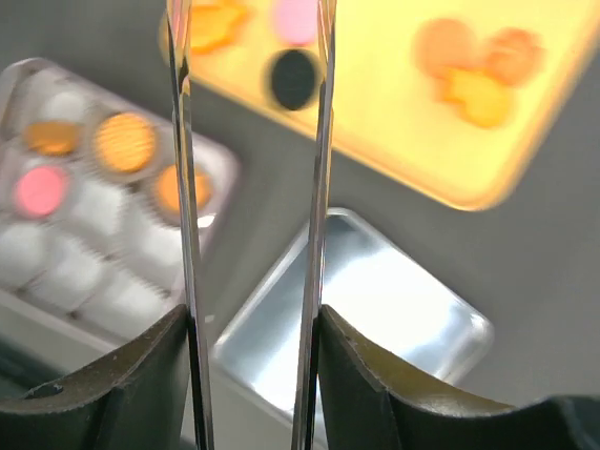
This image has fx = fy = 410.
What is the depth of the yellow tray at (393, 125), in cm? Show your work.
Actual size ≈ 17.9 cm
Edges: (334, 105), (559, 105)
Size in pixels = 559 − 334 = 225 px
Distance = focal length × actual size / size in pixels = 410 × 17.9 / 225 = 32.6 cm
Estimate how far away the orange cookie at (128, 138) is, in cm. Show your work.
Actual size ≈ 4.9 cm
Edges: (104, 163), (146, 121)
Size in pixels = √((146 − 104)² + (163 − 121)²) = 59 px
Distance = focal length × actual size / size in pixels = 410 × 4.9 / 59 = 34.1 cm
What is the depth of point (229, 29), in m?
0.32
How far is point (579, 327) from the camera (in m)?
0.36
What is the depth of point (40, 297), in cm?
34.7
